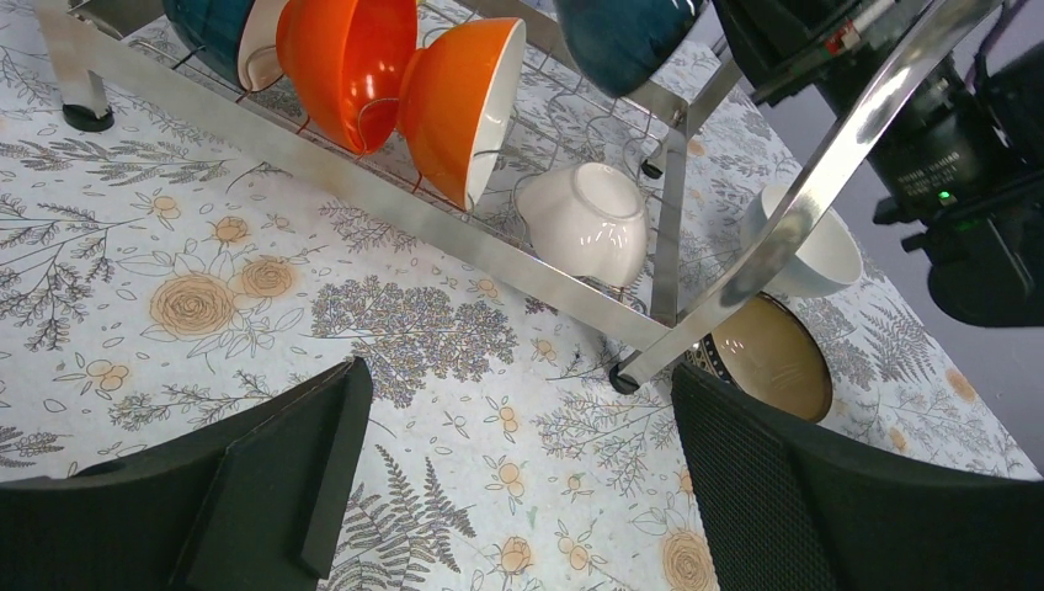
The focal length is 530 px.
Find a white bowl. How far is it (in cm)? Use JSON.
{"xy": [581, 203], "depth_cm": 32.9}
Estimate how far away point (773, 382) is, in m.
0.396
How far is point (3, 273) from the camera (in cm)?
25.5
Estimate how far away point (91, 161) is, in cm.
30.4
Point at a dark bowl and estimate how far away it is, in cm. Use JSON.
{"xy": [624, 33], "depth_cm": 30.0}
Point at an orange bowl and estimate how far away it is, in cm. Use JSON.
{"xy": [324, 64], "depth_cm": 27.4}
